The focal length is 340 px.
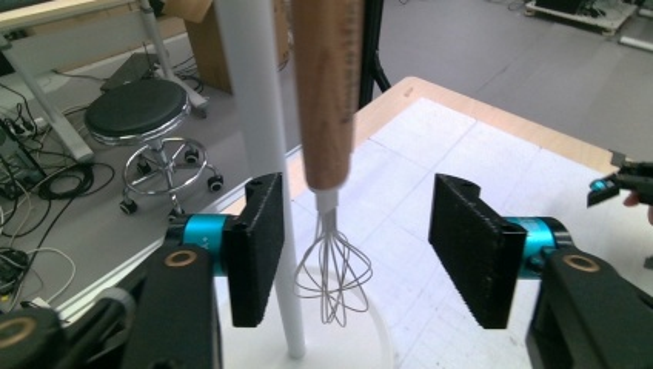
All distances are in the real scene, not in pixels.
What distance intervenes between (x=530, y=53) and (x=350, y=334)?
2.853 meters

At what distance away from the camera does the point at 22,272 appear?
115.7cm

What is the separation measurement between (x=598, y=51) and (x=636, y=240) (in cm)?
284.5

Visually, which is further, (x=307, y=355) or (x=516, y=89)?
(x=516, y=89)

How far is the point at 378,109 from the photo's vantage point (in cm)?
73.2

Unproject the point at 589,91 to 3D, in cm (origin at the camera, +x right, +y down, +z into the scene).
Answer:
(168.8, -60.2, 213.4)

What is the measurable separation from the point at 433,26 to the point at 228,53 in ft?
10.176

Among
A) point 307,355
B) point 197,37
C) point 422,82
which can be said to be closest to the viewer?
point 307,355

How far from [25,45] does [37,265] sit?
0.981m

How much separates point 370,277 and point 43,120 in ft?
6.704

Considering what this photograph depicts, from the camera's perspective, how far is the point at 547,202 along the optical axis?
0.538 m

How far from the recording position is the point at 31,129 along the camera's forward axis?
1605mm

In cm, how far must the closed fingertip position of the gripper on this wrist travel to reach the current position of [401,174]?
47.5

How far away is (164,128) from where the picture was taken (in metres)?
1.027

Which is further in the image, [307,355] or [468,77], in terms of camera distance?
[468,77]

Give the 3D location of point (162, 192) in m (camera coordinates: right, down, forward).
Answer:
(-0.613, 0.031, 1.243)

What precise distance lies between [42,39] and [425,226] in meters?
1.873

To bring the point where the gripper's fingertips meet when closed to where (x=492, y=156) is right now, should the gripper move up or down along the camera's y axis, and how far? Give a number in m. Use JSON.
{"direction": "up", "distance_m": 0.060}

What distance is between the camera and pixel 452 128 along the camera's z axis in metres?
0.669

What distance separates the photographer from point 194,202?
4.524 ft

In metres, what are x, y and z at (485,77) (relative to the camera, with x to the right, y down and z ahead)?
(1.065, -0.719, 2.229)

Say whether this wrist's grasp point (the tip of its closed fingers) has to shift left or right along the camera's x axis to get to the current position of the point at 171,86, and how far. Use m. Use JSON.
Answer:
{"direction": "left", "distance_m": 0.545}

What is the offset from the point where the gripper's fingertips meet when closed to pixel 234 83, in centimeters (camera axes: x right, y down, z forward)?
(-4.7, -4.8, 2.1)

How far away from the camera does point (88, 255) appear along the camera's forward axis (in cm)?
121.6

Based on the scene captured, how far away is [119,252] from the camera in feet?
4.022

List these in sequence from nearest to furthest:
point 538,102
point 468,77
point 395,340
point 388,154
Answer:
1. point 395,340
2. point 388,154
3. point 538,102
4. point 468,77

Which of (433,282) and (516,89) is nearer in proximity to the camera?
(433,282)
